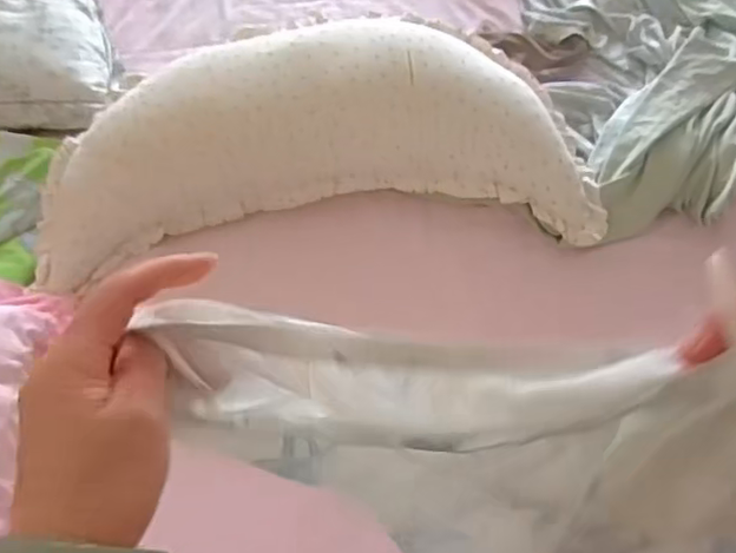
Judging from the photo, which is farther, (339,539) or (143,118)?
(143,118)

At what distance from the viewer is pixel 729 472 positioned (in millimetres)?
245

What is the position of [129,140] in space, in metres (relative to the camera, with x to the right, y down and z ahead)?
(-0.322, -0.185, 1.074)

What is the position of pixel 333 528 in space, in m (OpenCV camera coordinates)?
(-0.037, 0.303, 0.850)

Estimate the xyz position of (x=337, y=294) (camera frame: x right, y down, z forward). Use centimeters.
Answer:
(-3.7, 2.8, 108.1)

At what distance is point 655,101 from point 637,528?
33.29 inches

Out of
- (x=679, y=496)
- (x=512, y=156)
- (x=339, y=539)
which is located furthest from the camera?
(x=512, y=156)

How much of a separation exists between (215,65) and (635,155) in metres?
0.599

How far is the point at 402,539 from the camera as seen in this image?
26.48 inches

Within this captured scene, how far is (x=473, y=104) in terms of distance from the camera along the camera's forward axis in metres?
0.978

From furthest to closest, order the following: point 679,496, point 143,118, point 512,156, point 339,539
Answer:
point 143,118, point 512,156, point 339,539, point 679,496

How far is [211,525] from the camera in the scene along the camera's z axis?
2.791ft

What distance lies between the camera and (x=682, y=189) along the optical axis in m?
0.972

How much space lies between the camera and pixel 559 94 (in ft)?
3.675

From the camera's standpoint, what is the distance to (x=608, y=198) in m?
0.981

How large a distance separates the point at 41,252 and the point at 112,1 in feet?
1.664

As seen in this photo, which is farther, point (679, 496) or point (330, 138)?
point (330, 138)

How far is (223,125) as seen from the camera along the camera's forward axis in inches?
41.45

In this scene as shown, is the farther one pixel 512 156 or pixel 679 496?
pixel 512 156

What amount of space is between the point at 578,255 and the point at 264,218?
1.525 ft

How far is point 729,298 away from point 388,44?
83.7 cm

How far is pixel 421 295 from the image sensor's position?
106.2 centimetres

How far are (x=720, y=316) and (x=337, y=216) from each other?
34.99 inches
